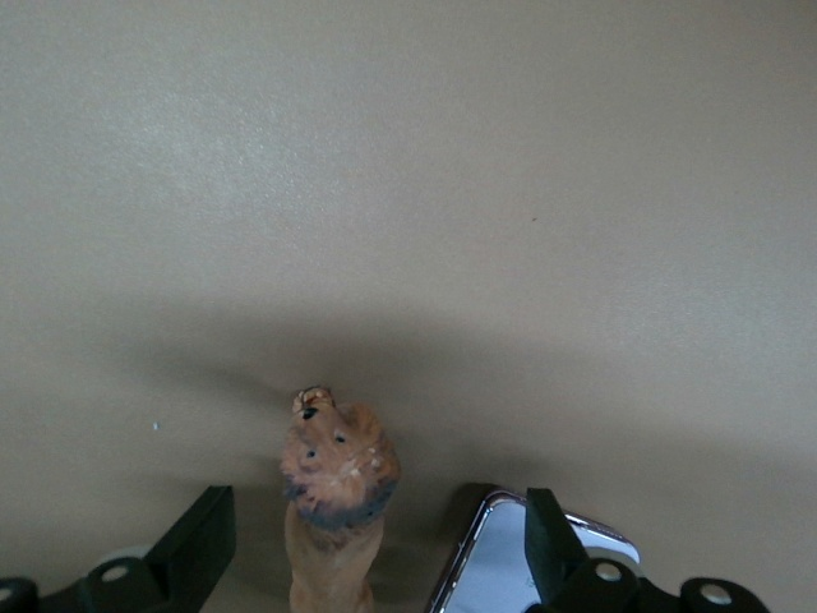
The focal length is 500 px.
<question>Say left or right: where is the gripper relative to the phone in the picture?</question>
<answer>Left</answer>
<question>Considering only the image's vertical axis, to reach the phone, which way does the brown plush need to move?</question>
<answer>Down</answer>
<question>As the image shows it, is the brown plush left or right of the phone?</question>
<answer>Left</answer>
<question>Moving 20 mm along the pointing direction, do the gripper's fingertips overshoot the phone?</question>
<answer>Nope</answer>
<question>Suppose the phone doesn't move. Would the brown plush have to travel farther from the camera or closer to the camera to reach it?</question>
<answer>Farther</answer>
